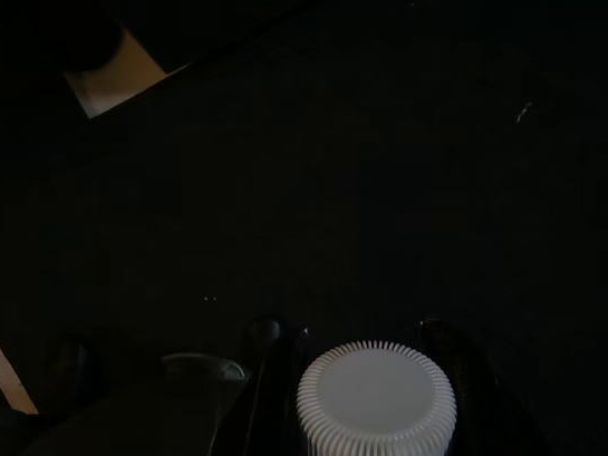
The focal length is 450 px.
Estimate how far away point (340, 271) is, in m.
0.627
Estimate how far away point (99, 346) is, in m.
0.658
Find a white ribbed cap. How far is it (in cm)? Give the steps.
Pixel: (375, 400)
Edges: (297, 404), (448, 445)
Size in the image = sqrt((448 - 297)^2 + (445 - 404)^2) = 156 px
Actual size: about 2.4 cm
Distance from the camera = focal length * actual size / size in the image = 450 * 2.4 / 156 = 6.9 cm
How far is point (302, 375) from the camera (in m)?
0.083
